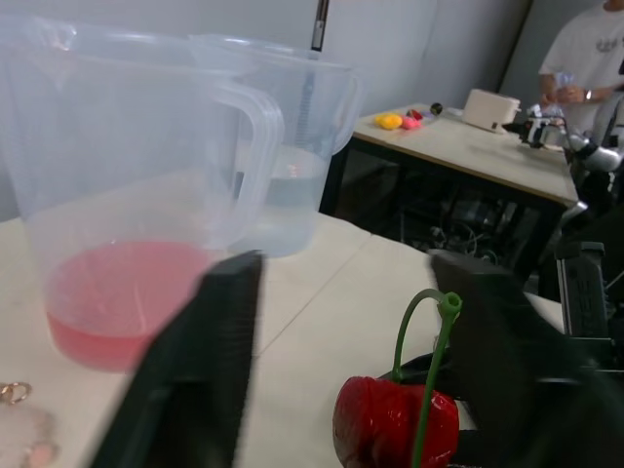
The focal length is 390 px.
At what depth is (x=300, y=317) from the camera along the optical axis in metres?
0.44

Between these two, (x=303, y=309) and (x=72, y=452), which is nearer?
(x=72, y=452)

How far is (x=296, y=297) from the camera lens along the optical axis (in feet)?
1.53

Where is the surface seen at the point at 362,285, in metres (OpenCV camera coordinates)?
(0.067, 0.067, 0.514)

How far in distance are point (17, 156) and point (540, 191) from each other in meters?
1.17

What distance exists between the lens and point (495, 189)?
3.676 feet

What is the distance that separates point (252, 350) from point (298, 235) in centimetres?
47.1

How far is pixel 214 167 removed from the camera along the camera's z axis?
10.95 inches

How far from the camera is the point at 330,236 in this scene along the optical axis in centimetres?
62.0

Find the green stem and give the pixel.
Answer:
(436, 360)

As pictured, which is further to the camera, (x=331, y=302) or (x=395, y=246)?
(x=395, y=246)

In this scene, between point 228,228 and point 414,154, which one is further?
point 414,154

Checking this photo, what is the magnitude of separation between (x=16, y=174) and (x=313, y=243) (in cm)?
39.0

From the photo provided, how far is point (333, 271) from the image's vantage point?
532 millimetres

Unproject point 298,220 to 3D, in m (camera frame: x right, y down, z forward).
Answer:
(-0.018, -0.020, 0.538)

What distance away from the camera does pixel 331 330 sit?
427 millimetres

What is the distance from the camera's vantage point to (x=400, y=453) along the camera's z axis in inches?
3.14

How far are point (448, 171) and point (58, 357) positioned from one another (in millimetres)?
1092
